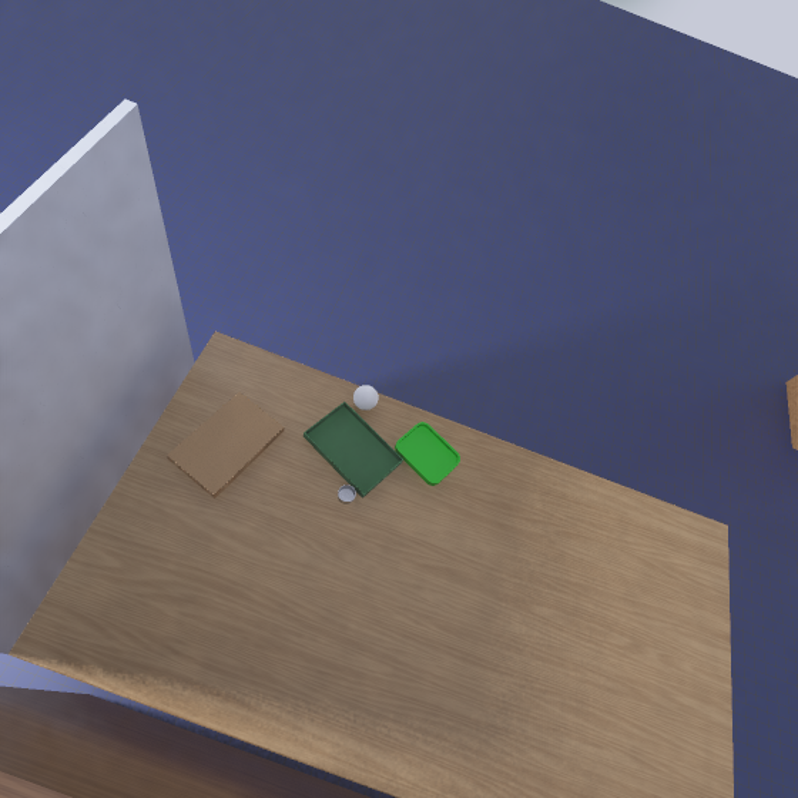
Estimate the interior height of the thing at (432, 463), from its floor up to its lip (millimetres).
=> Roughly 11 millimeters
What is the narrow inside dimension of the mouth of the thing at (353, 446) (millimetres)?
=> Roughly 117 millimeters
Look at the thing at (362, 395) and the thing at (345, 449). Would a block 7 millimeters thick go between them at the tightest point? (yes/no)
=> Yes
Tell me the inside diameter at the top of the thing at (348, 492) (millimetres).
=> Roughly 35 millimeters
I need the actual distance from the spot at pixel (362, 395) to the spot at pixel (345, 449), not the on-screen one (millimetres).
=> Roughly 125 millimeters
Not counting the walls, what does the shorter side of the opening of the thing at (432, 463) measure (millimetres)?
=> Roughly 92 millimeters
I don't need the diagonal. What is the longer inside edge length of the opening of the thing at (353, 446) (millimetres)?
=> Roughly 184 millimeters
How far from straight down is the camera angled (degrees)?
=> Roughly 32 degrees
